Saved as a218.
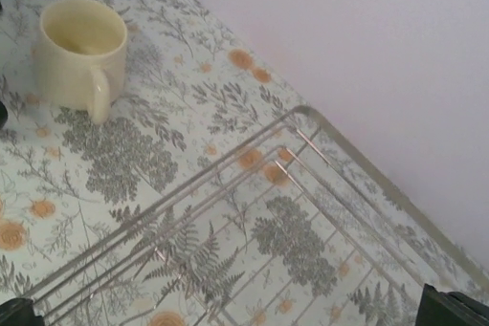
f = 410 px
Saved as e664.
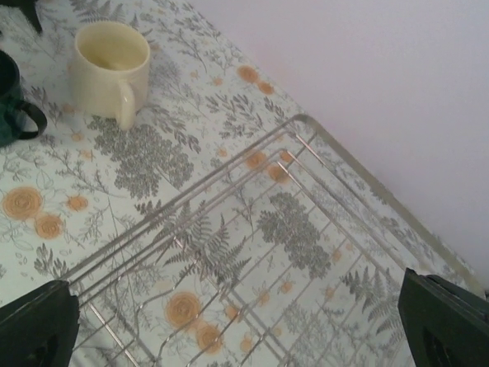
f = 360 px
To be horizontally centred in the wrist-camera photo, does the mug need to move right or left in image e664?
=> right
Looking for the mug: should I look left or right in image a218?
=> left
